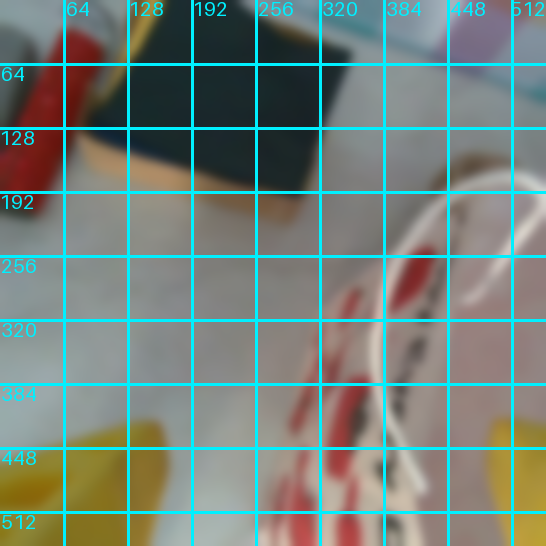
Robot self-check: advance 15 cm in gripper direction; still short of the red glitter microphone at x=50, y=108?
yes

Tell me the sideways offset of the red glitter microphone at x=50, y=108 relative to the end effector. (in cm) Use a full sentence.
The arm's lateral step to align the jaws with the red glitter microphone at x=50, y=108 is 24.2 cm to the left.

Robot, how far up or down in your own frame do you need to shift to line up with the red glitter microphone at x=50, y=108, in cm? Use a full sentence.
In the wrist view, the vertical jog that puts the tool tip in line with the red glitter microphone at x=50, y=108 is 3.2 cm up.

